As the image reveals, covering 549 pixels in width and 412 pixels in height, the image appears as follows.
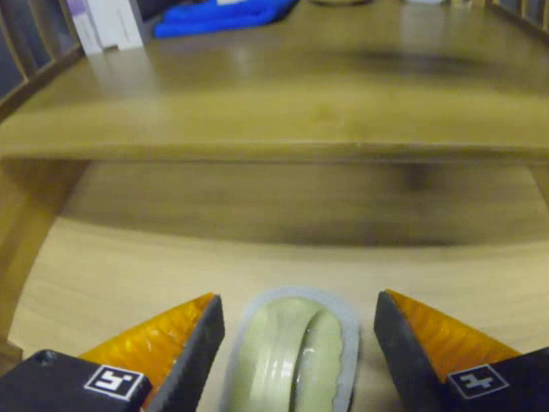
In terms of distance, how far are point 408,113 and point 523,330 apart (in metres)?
0.187

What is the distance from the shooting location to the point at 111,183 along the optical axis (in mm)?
326

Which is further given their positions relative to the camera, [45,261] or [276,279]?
[45,261]

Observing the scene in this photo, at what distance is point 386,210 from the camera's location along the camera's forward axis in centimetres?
25.0

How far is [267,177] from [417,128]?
17.7 centimetres

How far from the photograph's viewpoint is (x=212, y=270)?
0.788ft

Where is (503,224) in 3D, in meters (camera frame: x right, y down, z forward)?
(0.184, 0.023, 0.216)

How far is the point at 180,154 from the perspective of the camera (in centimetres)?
15.2

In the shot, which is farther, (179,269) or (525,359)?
(179,269)

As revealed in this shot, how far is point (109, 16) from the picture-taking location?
0.846ft

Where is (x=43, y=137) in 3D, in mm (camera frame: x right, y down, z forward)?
(-169, -49, 185)

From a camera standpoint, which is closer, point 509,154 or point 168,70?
point 509,154

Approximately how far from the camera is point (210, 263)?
244 millimetres

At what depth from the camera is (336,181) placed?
10.96 inches

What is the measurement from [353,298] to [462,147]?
135 mm

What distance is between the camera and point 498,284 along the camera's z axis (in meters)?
0.185

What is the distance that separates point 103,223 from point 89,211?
3.4 centimetres
